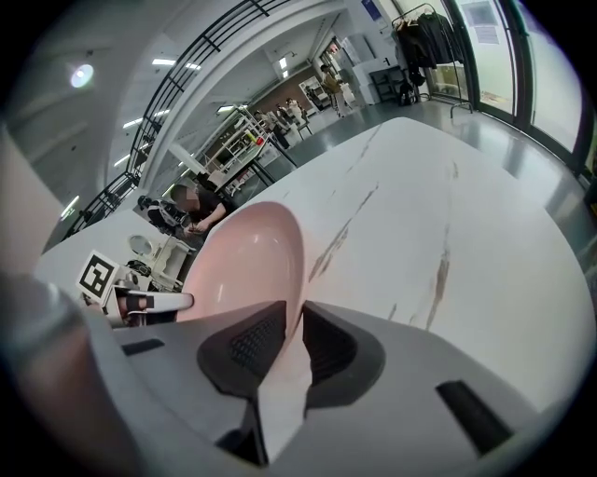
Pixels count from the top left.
[request] is the spot at pixel (270, 156) closer than 310 inches to the camera
Yes or no?
[reply] yes
[request] how far between the spot at pixel (366, 141) and the spot at pixel (367, 151)
[reply] Roughly 1.8 inches.
[request] Find the distance between the spot at pixel (363, 269) and the camera.
[reply] 5.0 inches or so.
[request] At what distance from the camera does the spot at pixel (337, 299) appear?
[reply] 4.9 inches from the camera.
[request] Based on this photo, what's the distance between the spot at pixel (413, 190) and the spot at pixel (337, 299)?
[reply] I get 6.0 inches.
[request] Find which of the spot at pixel (367, 151) and the spot at pixel (214, 186) lies farther from the camera.
[reply] The more distant is the spot at pixel (214, 186).
[request] Next: depth of the spot at pixel (366, 141) minus depth of the spot at pixel (413, 190).
[reply] About 4.3 inches further away.
[request] Measure how far the spot at pixel (363, 269) and the spot at pixel (270, 156) are from each other.
[reply] 175.4 inches or so.
